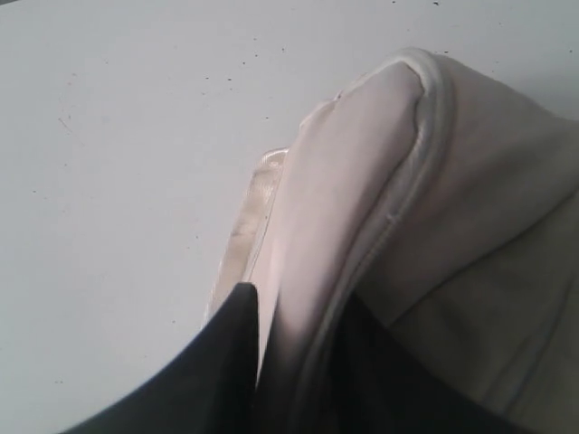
[request] Tell me if the surface at [187, 367] is beyond 10 cm from the camera.
[reply] No.
[request] Tell me if the surface at [76, 284] is beyond 25 cm from the camera.
[reply] Yes.
[request] Tell me if the surface at [384, 414] is beyond 3 cm from the camera.
[reply] Yes.
[request] Tell me if the surface at [389, 22] is beyond 20 cm from the camera.
[reply] Yes.
[request] Tell me if the surface at [45, 216] is beyond 20 cm from the camera.
[reply] Yes.
[request] Tell me if the surface at [351, 44] is beyond 86 cm from the camera.
[reply] No.
[request] Compute the depth of the surface at [365, 37] in camera coordinates.
[reply] The picture puts the surface at [365, 37] at a depth of 37.5 cm.
[request] Distance between the surface at [351, 44] and the surface at [45, 216] please
[reply] Taking depth into account, the surface at [351, 44] and the surface at [45, 216] are 28.9 cm apart.
